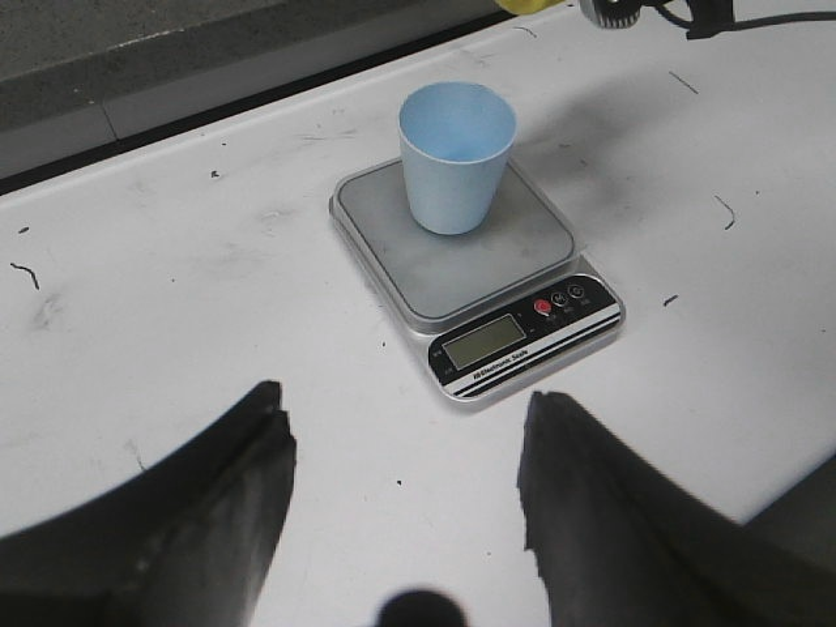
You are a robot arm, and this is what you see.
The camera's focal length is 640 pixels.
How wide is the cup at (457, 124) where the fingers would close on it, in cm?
6.5 cm
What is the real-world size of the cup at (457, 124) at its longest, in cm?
9.9 cm
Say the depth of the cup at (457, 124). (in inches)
17.1 in
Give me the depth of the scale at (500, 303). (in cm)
43.7 cm
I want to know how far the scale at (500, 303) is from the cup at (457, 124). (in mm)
125 mm
